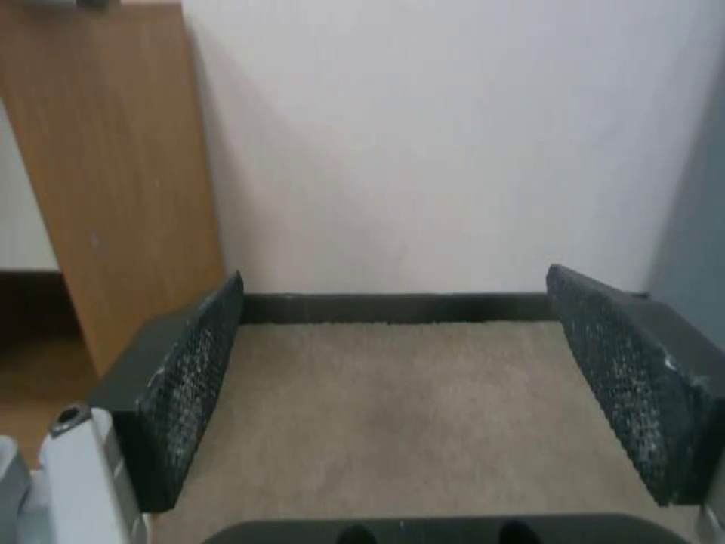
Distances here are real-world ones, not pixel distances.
As the crow flies, point column 445, row 479 to point column 643, row 32 is 61.3cm.
From the lens, point column 652, row 276 is about 76.5cm away.
In the comparison between point column 134, row 397 and point column 643, row 32, the closer to the camera is point column 134, row 397.
Point column 445, row 479 lies at roughly 52.8cm from the camera.
Measured point to point, point column 217, row 160 and point column 574, row 403 are 70.6cm apart.
Point column 505, row 81 lies at roughly 60.3cm from the camera.
Measured point to point, point column 134, row 397 and point column 505, row 81 are 64.9cm apart.
